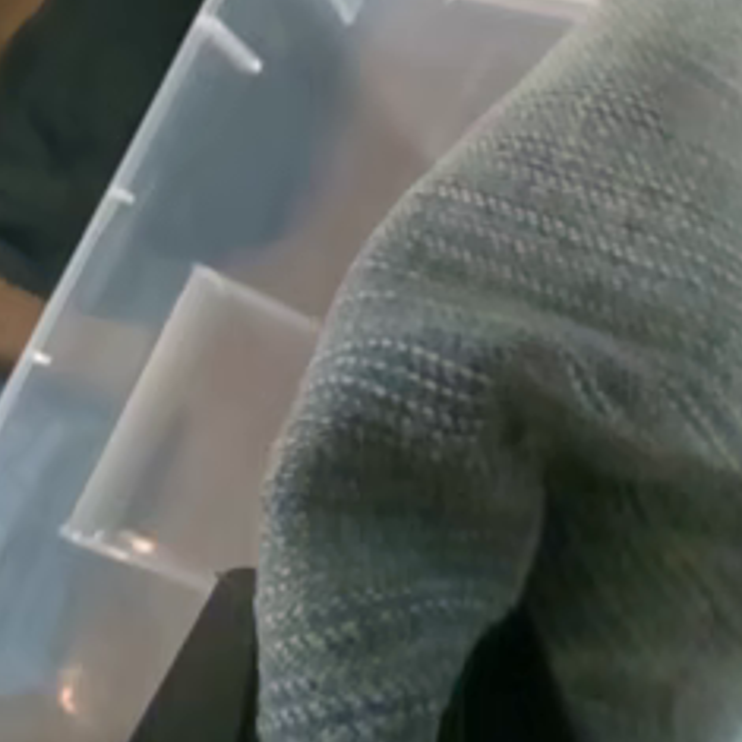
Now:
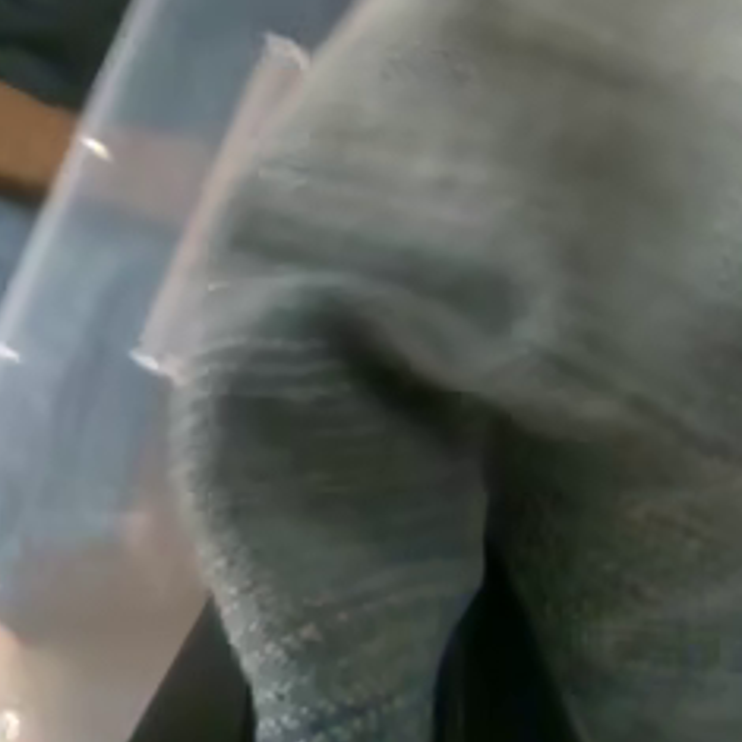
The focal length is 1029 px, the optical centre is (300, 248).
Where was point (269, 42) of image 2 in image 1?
[196, 270]
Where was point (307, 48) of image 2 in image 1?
[227, 271]
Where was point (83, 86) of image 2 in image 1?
[52, 277]
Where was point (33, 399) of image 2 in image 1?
out of view
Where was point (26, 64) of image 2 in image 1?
out of view
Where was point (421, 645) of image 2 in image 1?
on the gripper
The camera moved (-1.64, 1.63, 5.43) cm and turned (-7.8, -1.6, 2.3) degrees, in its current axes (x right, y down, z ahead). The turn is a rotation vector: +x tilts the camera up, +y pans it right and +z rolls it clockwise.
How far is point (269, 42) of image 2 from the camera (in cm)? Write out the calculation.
In image 1: (196, 270)
Lens distortion: small
Without the rotation = (196, 270) rotated by (7.8, 1.6, -2.3) degrees = (223, 133)
Shift in y = 133 - 42 = 91 px
Pixels from centre = 133 - 248 = -115 px
Depth = (focal length × move down - pixels from centre × move ahead) / shift = (1029 × 1.63 - (-115) × 5.43) / 91 = (1677.27 - (-624.45)) / 91 = 2301.72 / 91 = 25.3 cm
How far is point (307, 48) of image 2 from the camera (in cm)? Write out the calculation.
In image 1: (227, 271)
Lens distortion: small
Without the rotation = (227, 271) rotated by (7.8, 1.6, -2.3) degrees = (254, 133)
Shift in y = 133 - 48 = 85 px
Pixels from centre = 133 - 248 = -115 px
Depth = (focal length × move down - pixels from centre × move ahead) / shift = (1029 × 1.63 - (-115) × 5.43) / 85 = (1677.27 - (-624.45)) / 85 = 2301.72 / 85 = 27.1 cm
